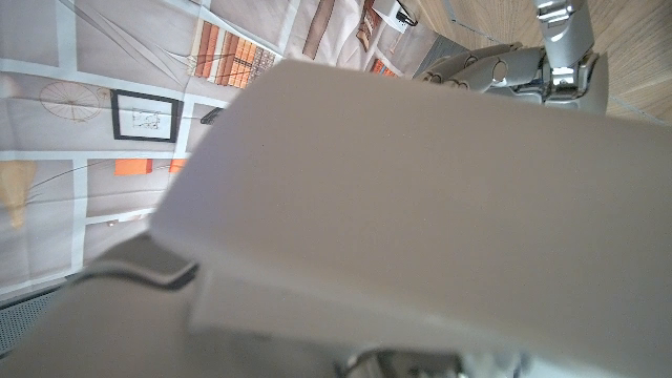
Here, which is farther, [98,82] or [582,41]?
[98,82]

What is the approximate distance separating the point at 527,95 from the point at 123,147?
2.176 ft

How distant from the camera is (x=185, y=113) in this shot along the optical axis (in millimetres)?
523

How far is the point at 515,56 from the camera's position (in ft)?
0.540

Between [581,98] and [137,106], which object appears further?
[137,106]

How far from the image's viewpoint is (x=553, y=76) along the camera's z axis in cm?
16.5

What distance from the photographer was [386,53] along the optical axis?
2.923 ft

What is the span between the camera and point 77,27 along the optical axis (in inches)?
13.65

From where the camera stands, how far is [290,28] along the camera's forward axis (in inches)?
22.52

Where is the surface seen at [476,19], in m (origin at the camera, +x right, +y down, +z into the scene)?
(0.280, -0.339, 0.482)

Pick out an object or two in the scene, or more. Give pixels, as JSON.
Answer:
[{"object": "package", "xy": [420, 200]}]

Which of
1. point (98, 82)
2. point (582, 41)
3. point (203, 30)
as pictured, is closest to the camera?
point (582, 41)

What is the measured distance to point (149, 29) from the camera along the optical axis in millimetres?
402

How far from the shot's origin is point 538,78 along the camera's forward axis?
17.6cm

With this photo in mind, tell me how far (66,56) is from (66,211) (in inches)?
11.63

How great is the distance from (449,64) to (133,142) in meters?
0.602

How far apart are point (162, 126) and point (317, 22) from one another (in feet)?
1.459

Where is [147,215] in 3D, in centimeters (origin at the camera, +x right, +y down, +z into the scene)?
(-50.4, 4.5, 61.0)
